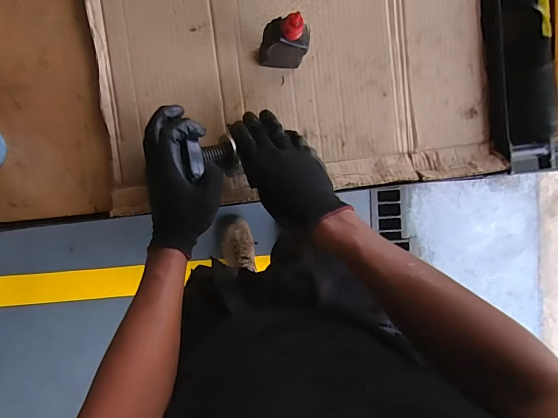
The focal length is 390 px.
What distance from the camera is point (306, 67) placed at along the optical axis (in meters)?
0.58

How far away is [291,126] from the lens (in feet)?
1.92

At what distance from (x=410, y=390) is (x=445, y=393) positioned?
23 millimetres

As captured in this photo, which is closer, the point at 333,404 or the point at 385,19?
the point at 333,404

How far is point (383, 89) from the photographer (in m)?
0.60

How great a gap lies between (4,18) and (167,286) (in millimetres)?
445

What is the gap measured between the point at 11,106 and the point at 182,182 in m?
0.29

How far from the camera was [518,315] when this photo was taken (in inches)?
54.58

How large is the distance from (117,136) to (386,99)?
393mm

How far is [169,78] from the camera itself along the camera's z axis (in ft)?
1.85

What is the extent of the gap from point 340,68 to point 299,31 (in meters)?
0.13

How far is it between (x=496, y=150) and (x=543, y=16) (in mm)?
210

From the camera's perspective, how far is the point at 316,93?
0.59 meters

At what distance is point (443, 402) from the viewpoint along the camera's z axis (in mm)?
275

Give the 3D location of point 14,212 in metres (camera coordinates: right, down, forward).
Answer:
(-0.378, 0.005, 0.537)

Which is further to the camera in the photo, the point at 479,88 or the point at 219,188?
the point at 479,88

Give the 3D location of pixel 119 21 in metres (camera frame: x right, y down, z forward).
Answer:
(-0.223, -0.260, 0.542)

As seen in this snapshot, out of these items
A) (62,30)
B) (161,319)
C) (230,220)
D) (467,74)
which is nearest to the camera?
(161,319)

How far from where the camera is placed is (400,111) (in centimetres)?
60.5

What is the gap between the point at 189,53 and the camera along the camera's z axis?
1.849 ft

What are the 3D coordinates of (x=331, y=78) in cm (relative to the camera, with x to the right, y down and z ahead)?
(7.5, -19.0, 58.9)

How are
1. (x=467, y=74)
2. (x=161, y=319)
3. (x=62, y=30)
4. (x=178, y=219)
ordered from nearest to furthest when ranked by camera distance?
(x=161, y=319) < (x=178, y=219) < (x=62, y=30) < (x=467, y=74)

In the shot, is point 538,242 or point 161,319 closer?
point 161,319
